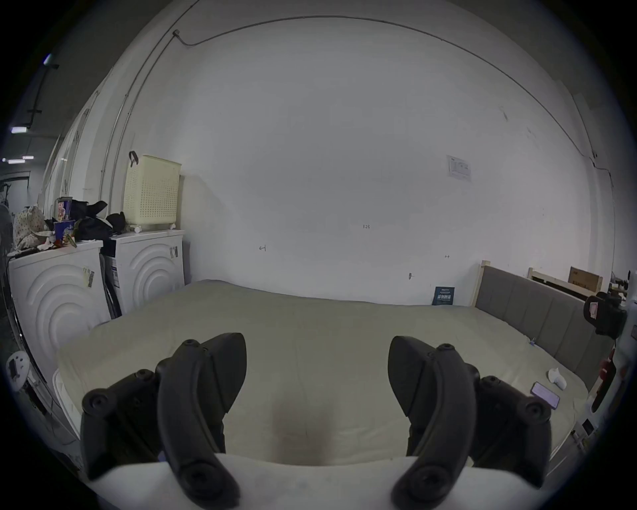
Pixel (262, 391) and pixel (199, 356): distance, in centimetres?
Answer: 46.8 cm
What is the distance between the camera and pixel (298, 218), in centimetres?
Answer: 114.2 cm
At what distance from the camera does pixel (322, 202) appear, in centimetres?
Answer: 111.7 cm
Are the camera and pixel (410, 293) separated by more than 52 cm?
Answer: Yep
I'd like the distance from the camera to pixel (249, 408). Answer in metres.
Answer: 0.334 m
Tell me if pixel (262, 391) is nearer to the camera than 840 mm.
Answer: Yep
